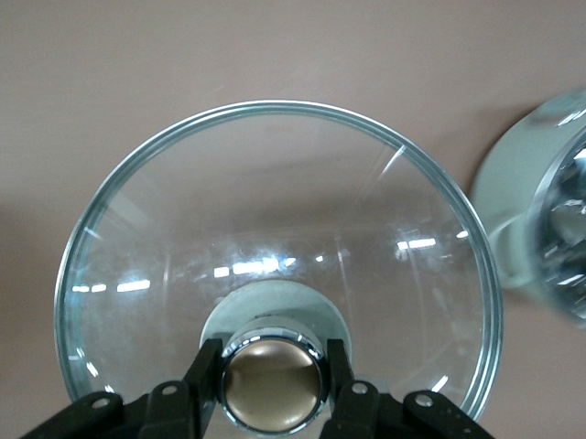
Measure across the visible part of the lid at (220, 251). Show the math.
True size ~ 23.7 cm
Opposite edges: (67, 245), (492, 264)
Size in the image = sqrt((492 - 67)**2 + (264 - 245)**2) = 425 px
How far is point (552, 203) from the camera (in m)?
0.345
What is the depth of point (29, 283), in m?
0.477
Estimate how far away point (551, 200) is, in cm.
34.0
